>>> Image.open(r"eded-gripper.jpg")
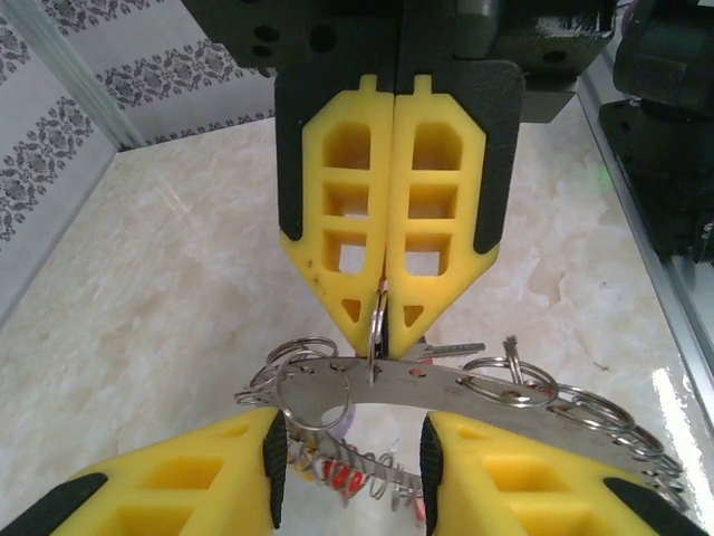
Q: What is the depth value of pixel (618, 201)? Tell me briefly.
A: From the viewpoint of this photo, pixel (618, 201) is 38.4 cm away.
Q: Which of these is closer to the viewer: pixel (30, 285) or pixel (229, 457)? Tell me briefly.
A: Of pixel (30, 285) and pixel (229, 457), the shallower in depth is pixel (229, 457).
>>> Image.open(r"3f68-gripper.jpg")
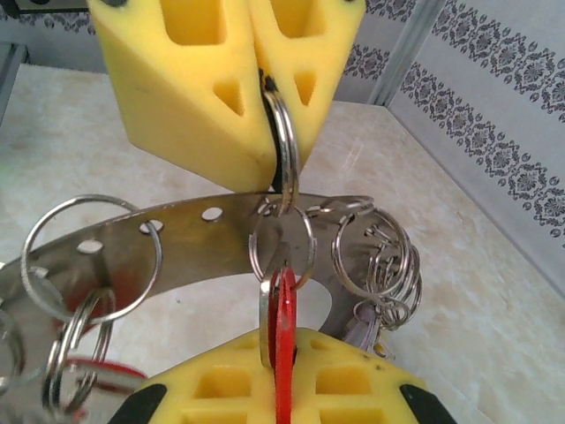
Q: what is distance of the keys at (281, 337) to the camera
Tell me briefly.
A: The camera is separated from the keys at (281, 337) by 6.1 cm.
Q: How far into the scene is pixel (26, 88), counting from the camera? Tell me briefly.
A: Pixel (26, 88) is at a depth of 48.0 cm.
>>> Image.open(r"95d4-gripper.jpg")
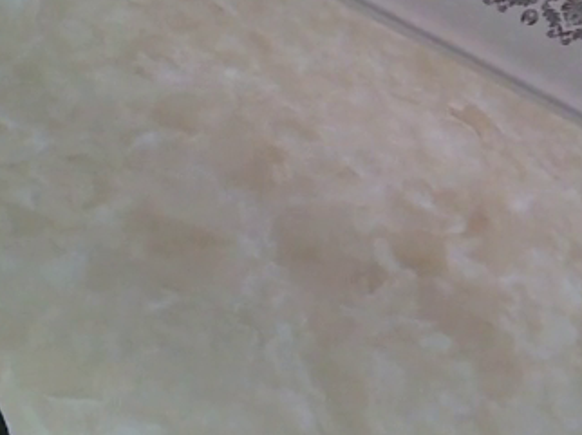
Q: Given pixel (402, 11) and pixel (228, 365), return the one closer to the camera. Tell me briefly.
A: Of pixel (402, 11) and pixel (228, 365), the shallower in depth is pixel (228, 365).
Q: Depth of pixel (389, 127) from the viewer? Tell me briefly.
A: The depth of pixel (389, 127) is 49.5 cm.
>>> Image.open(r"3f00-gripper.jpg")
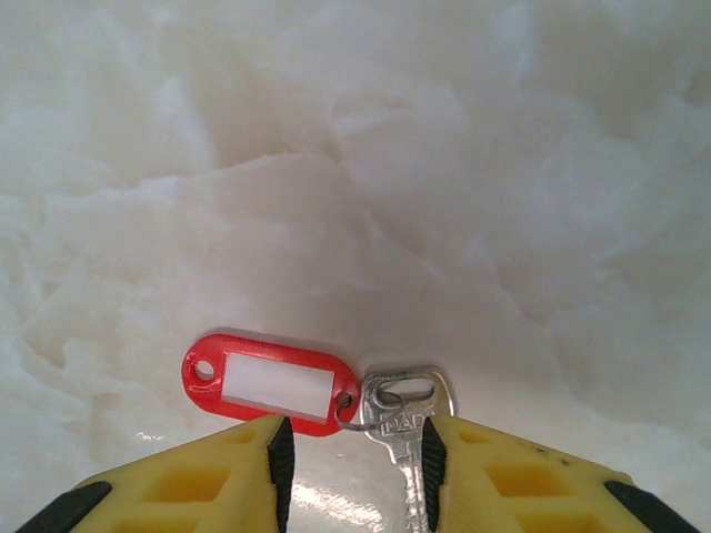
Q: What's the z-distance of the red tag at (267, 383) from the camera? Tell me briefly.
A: The range from the camera to the red tag at (267, 383) is 12.0 cm.
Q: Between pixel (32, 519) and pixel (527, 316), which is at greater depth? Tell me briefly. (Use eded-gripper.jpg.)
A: Of the two, pixel (32, 519) and pixel (527, 316), the farther is pixel (527, 316).
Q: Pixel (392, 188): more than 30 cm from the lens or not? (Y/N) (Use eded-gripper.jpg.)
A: N.
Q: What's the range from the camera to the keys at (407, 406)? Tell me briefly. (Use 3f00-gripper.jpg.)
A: From where the picture was taken, the keys at (407, 406) is about 11.7 cm away.
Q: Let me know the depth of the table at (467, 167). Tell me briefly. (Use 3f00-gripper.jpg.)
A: The depth of the table at (467, 167) is 10.9 cm.
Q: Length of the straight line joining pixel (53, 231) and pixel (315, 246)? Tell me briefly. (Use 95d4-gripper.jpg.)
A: The 3D distance between pixel (53, 231) and pixel (315, 246) comes to 14.2 cm.
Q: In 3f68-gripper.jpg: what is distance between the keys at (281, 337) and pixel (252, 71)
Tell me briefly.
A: The distance from the keys at (281, 337) to pixel (252, 71) is 4.7 cm.
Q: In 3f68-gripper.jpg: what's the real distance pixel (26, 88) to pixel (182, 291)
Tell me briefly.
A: Between pixel (26, 88) and pixel (182, 291), the distance is 39.0 cm.
